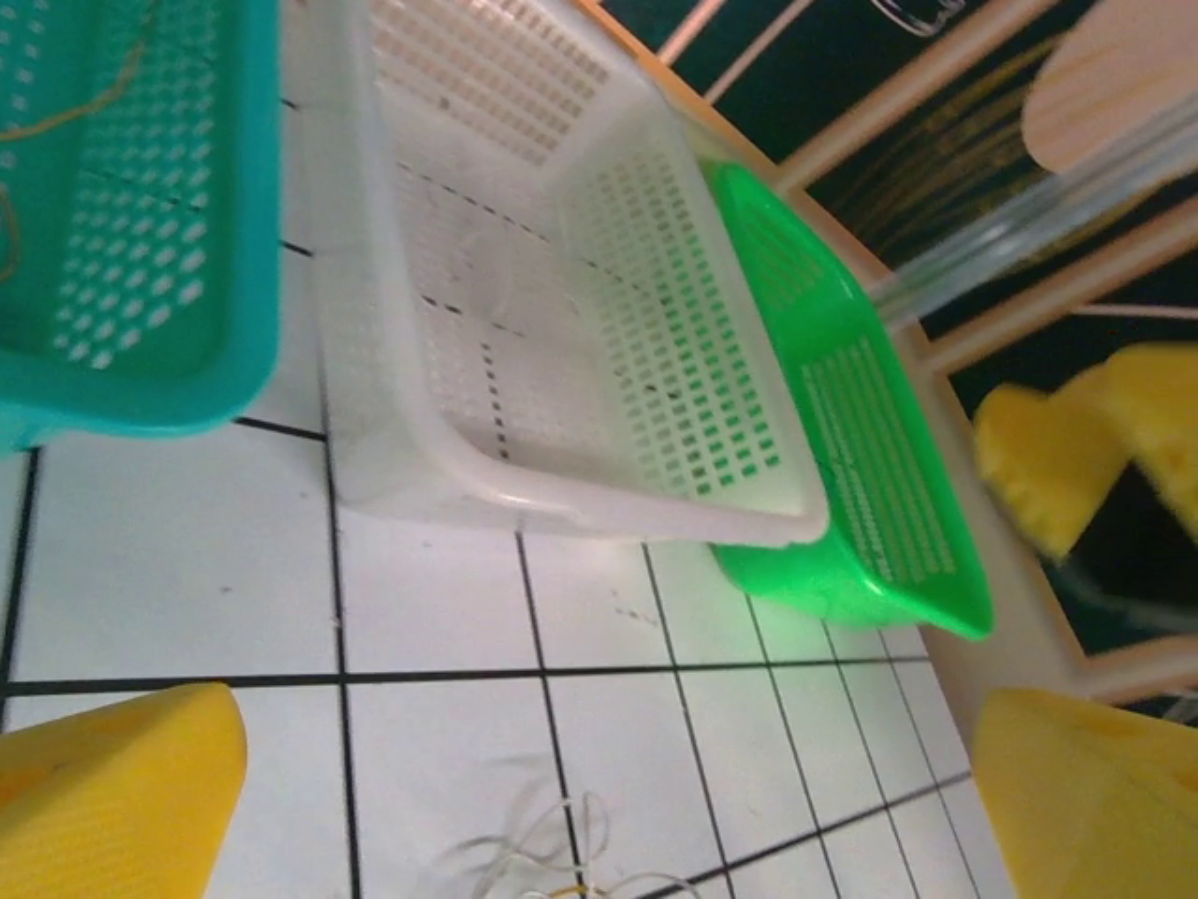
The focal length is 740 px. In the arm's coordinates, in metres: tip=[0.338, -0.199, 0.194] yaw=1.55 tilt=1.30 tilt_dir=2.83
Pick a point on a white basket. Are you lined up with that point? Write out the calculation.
White basket: at (551, 356)
Where the gripper would land, going straight down: below the image
Offset right in the image ≈ 0.125 m
Offset up in the image ≈ 0.304 m
Image right, in the arm's axes = (cos(yaw), sin(yaw)) = (cos(1.55), sin(1.55)) = (0.021, 1.000)
Image up, in the arm's axes = (-sin(yaw), cos(yaw)) = (-1.000, 0.021)
Move = offset right * image right + offset up * image up = 0.125 * (0.021, 1.000) + 0.304 * (-1.000, 0.021) = (-0.301, 0.131) m
Goal = tip + move = (0.338, -0.199) + (-0.301, 0.131) = (0.037, -0.068) m
Length of the move = sqrt((-0.301)^2 + 0.131^2) = 0.328 m
Lined up (within 0.02 m)? 0.328 >= 0.02, so no
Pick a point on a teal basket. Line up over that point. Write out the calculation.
Teal basket: at (139, 235)
Where the gripper would land, going straight down: below the image
Offset right in the image ≈ -0.077 m
Offset up in the image ≈ 0.157 m
Image right, in the arm's axes = (cos(yaw), sin(yaw)) = (cos(1.55), sin(1.55)) = (0.021, 1.000)
Image up, in the arm's axes = (-sin(yaw), cos(yaw)) = (-1.000, 0.021)
Move = offset right * image right + offset up * image up = -0.077 * (0.021, 1.000) + 0.157 * (-1.000, 0.021) = (-0.159, -0.074) m
Goal = tip + move = (0.338, -0.199) + (-0.159, -0.074) = (0.179, -0.273) m
Length of the move = sqrt((-0.159)^2 + (-0.074)^2) = 0.175 m
Lined up before the move (within 0.02 m)? 0.175 >= 0.02, so no
